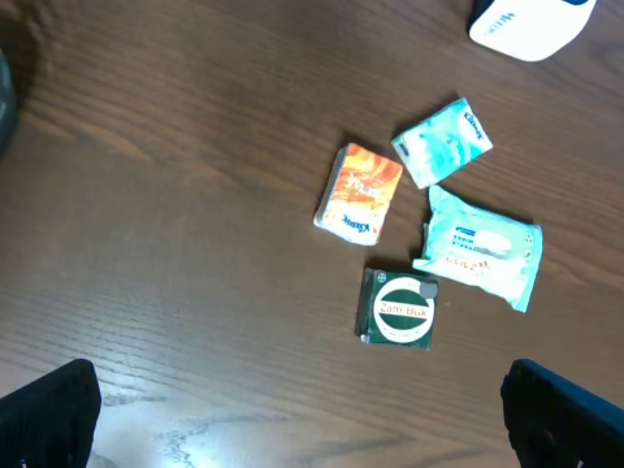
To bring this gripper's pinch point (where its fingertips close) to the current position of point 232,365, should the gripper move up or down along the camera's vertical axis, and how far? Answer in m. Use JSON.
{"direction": "down", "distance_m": 0.076}

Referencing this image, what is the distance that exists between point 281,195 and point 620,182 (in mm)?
369

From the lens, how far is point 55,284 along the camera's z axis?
1.040 ft

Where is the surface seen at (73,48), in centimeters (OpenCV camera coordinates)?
(-18.9, -14.6, 32.5)

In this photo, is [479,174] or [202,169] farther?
[479,174]

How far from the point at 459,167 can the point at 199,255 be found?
0.776ft

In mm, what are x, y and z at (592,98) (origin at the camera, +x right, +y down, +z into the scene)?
(296, -143, 452)

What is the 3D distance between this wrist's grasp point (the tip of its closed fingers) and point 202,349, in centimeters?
27.0

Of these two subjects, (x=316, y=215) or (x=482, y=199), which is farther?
(x=482, y=199)

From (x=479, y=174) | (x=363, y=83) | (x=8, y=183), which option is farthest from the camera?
(x=479, y=174)

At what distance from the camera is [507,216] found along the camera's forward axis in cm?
42.1

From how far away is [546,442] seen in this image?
3.06 inches

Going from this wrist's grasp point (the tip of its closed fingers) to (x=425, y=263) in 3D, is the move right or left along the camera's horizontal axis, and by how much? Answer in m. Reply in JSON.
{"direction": "right", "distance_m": 0.104}

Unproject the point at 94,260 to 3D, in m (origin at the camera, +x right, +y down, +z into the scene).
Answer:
(-0.171, 0.021, 0.324)

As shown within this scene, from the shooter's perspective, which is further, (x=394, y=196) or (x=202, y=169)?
(x=394, y=196)

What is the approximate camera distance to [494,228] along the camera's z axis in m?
0.378

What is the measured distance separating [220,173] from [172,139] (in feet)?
0.155

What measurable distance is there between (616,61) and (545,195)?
17.6cm

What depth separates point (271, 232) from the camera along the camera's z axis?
1.183ft

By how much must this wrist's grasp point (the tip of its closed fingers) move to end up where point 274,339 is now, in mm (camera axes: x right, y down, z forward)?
(-28, 56, 264)

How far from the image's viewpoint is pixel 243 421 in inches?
13.81

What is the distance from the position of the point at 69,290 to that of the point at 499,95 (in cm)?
42.8

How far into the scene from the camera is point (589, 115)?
1.479 feet

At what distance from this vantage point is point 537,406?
0.268 ft

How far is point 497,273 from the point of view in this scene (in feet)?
1.253

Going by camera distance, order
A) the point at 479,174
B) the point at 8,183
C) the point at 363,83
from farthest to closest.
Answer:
the point at 479,174
the point at 363,83
the point at 8,183

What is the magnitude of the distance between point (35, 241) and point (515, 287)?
1.329 ft
